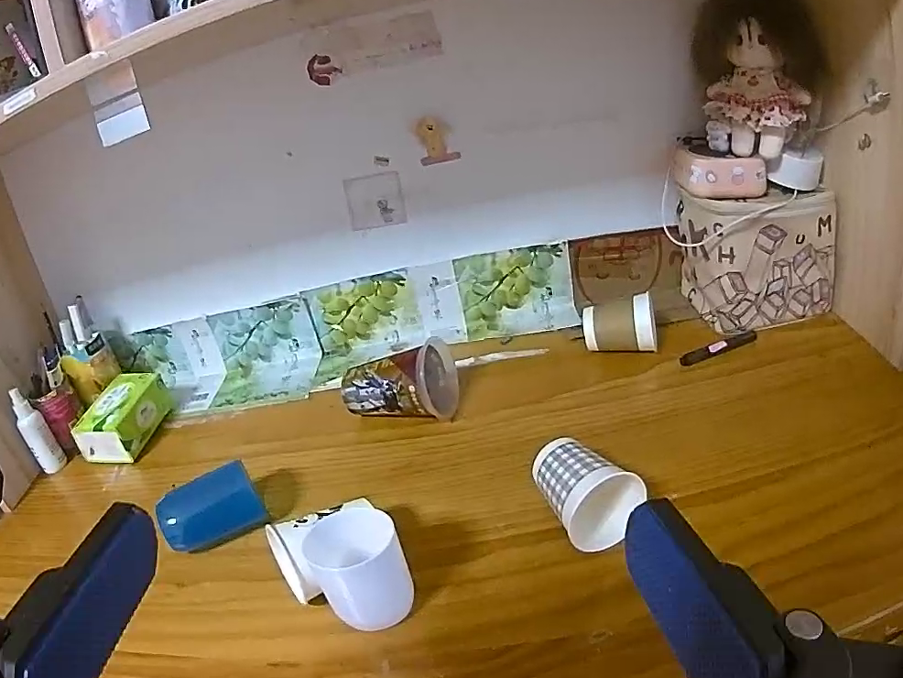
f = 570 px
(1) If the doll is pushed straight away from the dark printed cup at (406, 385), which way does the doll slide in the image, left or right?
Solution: right
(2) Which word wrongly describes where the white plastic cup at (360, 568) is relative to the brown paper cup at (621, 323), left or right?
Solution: right
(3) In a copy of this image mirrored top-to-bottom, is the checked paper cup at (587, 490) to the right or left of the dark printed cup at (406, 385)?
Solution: right
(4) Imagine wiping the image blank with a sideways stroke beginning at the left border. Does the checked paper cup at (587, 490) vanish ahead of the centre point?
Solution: no
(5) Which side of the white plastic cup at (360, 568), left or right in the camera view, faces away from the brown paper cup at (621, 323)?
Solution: left
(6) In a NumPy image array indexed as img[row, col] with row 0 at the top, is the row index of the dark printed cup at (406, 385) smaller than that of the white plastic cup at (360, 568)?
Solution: yes
